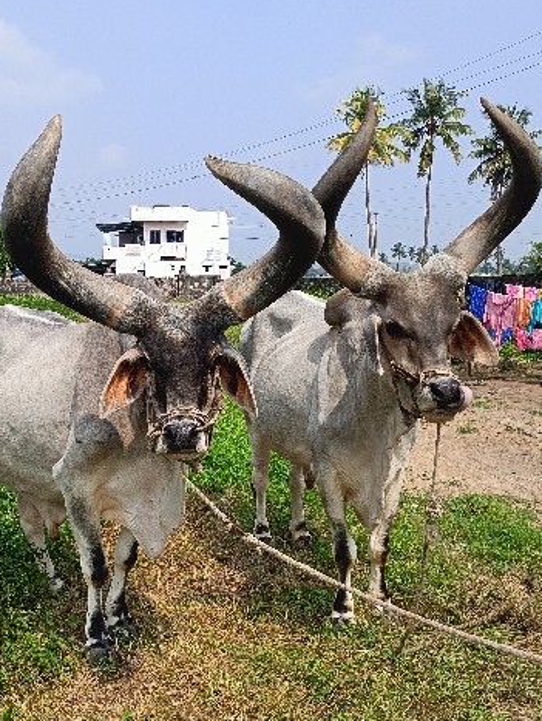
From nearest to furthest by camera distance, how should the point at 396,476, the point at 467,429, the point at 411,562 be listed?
the point at 396,476
the point at 411,562
the point at 467,429

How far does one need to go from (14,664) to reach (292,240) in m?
2.94

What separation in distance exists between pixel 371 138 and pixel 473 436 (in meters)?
9.83

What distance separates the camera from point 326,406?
5.99 metres

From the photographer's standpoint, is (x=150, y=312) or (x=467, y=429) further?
(x=467, y=429)

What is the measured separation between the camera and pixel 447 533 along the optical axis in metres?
7.91

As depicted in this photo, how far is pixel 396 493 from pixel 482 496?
3829 millimetres

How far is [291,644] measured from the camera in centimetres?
555

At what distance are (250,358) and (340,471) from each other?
2.49 m

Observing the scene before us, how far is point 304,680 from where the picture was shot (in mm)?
5057

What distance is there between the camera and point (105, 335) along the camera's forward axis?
17.8 feet

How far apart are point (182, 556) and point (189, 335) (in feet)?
10.5

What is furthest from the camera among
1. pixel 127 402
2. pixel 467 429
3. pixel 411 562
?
pixel 467 429

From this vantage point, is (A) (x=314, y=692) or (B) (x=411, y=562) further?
(B) (x=411, y=562)

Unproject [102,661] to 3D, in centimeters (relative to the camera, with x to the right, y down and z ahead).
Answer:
(-102, 183, 517)

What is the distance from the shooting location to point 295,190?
4.44m

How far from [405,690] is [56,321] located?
356cm

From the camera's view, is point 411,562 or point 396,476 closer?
point 396,476

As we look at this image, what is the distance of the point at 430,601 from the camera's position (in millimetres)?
6285

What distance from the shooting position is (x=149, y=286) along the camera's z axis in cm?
505

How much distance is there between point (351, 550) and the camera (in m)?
6.03

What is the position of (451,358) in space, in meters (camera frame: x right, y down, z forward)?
(1.11, 0.00, 5.58)

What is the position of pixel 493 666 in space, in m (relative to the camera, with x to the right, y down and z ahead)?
(1.36, 1.86, 5.30)
